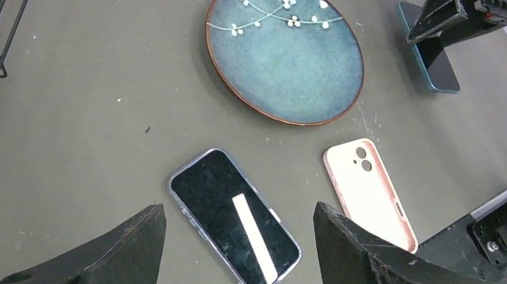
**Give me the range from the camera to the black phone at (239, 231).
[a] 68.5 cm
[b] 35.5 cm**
b

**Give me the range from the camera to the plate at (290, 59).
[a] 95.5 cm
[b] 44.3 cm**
b

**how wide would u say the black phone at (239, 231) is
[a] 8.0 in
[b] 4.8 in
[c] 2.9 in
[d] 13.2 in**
c

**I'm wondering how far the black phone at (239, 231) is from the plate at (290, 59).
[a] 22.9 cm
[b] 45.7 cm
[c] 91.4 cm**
a

